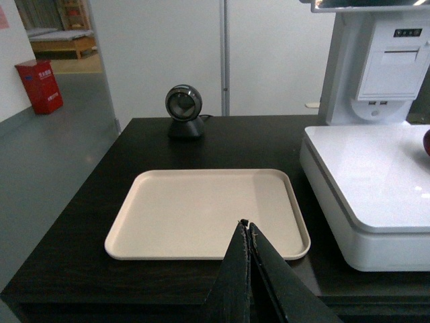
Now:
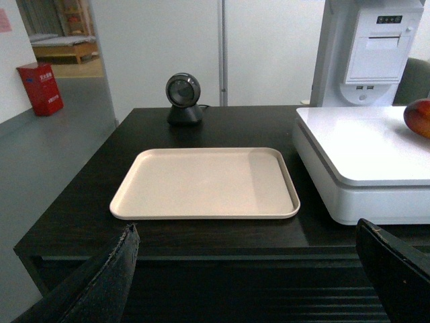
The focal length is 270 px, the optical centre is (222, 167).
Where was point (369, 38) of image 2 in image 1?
[384, 52]
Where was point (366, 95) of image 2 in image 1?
[379, 111]
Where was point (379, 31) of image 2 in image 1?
[396, 45]
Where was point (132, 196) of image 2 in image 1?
[129, 228]
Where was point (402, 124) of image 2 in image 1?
[420, 148]
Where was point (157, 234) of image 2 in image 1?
[156, 278]
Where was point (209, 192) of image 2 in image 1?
[212, 224]
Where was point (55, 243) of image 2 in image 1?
[45, 289]
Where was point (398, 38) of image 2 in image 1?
[417, 52]
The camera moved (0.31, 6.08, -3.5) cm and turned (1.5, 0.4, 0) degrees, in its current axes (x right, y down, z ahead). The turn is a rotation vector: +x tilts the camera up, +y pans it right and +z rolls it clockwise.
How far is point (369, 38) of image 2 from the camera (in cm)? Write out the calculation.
Same point in image 1: (384, 52)
Lens distortion: small
Corrected for the turn = (384, 52) rotated by (-1.5, -0.4, 0) degrees = (380, 61)
Parallax in y = 61 - 38 = 23 px
Pixels from centre = 61 - 167 = -106 px
Depth = (focal length * move down - pixels from centre * move ahead) / parallax = (270 * 6.08 - (-106) * (-3.5)) / 23 = (1641.6 - 371) / 23 = 1270.6 / 23 = 55.2 cm
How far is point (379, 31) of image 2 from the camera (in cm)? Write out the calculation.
Same point in image 1: (396, 45)
Lens distortion: small
Corrected for the turn = (396, 45) rotated by (-1.5, -0.4, 0) degrees = (391, 54)
Parallax in y = 54 - 31 = 23 px
Pixels from centre = 54 - 167 = -113 px
Depth = (focal length * move down - pixels from centre * move ahead) / parallax = (270 * 6.08 - (-113) * (-3.5)) / 23 = (1641.6 - 395.5) / 23 = 1246.1 / 23 = 54.2 cm
